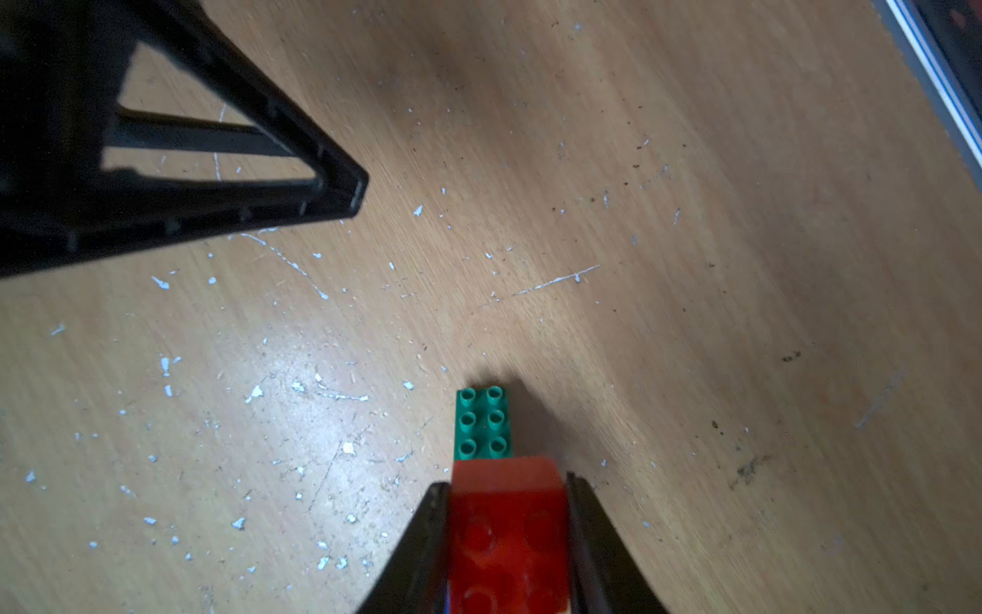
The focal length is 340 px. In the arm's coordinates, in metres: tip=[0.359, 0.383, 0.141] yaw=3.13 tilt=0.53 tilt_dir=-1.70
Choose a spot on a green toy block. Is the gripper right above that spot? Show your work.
Green toy block: pixel (482, 433)
Spot straight below the gripper: (496, 501)
Error right in the image: about -0.001 m
Error up in the image: about -0.010 m (measured parallel to the ground, though from here the point appears above the landing spot)
Image right, in the arm's axes = (cos(yaw), sin(yaw)) = (cos(3.13), sin(3.13)) = (-1.000, 0.012)
Image up, in the arm's axes = (-sin(yaw), cos(yaw)) = (-0.012, -1.000)
Move = error right * image right + error up * image up = -0.001 * (-1.000, 0.012) + (-0.010) * (-0.012, -1.000) = (0.001, 0.010) m
New position = tip + move = (0.359, 0.383) + (0.001, 0.010) = (0.360, 0.393) m
Length of the move = sqrt(0.001^2 + 0.010^2) = 0.010 m
Lined up (within 0.02 m)? 0.010 < 0.02, so yes
